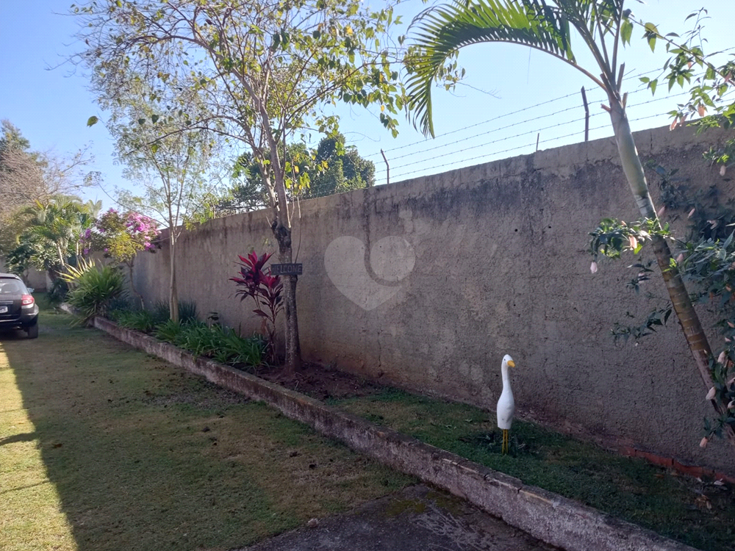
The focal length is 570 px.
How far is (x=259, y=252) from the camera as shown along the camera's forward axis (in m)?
8.01

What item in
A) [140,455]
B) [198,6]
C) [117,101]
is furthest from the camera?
[117,101]

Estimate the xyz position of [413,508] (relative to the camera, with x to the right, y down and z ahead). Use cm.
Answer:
(28, 140, 342)

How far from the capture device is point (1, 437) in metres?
4.98

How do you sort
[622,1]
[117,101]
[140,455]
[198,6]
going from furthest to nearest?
[117,101], [198,6], [140,455], [622,1]

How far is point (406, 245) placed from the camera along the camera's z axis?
18.2 feet

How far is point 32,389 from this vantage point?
22.5ft

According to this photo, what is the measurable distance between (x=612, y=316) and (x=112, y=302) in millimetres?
12364

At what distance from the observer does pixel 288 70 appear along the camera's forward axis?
663cm

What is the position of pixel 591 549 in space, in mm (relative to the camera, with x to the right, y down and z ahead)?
(1094, 1338, 2774)

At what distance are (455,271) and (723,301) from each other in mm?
2472

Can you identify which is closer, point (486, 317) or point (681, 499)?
point (681, 499)

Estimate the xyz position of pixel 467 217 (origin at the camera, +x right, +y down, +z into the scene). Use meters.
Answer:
(0.86, -0.50, 4.90)

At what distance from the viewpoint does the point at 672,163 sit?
11.5 feet

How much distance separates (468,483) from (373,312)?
276cm

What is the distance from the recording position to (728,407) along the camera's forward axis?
2.64m

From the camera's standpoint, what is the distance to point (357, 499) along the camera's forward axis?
3578 millimetres

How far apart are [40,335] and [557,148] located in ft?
37.4

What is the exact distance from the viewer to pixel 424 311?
5.37m

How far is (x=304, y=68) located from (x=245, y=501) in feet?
15.4

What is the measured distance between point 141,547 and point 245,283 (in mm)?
4244

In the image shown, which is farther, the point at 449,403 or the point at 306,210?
the point at 306,210
